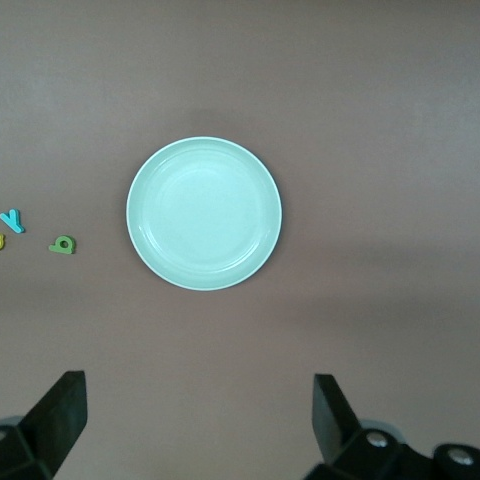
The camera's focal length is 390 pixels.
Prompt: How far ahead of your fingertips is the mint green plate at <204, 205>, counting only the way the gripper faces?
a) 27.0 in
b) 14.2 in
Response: b)

